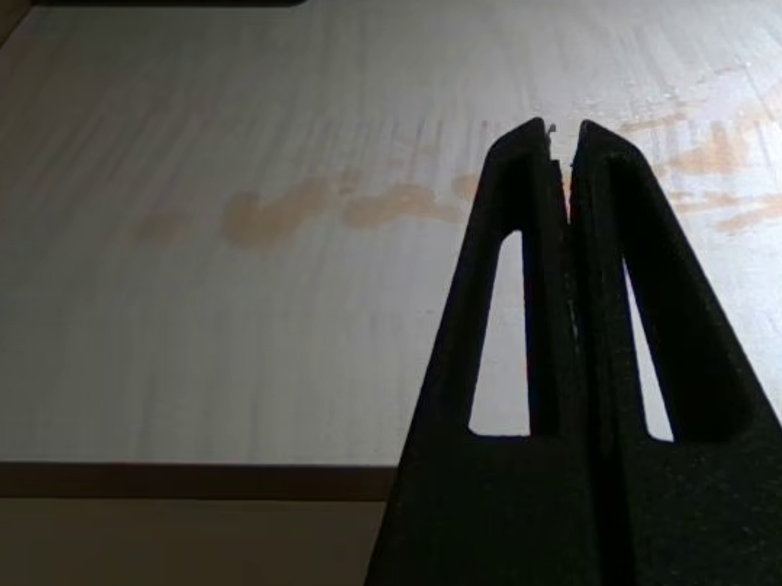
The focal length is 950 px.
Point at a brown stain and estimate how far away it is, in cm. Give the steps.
Pixel: (258, 219)
Edges: (222, 226), (329, 205)
Size in pixels = √((329 - 222)² + (226 - 205)²) = 109 px
Physical size ≈ 4.6 cm
Distance = focal length × physical size / size in pixels = 950 × 4.6 / 109 = 40.1 cm
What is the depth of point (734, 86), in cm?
49.3
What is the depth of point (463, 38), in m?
0.526
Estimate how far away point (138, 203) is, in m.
0.414
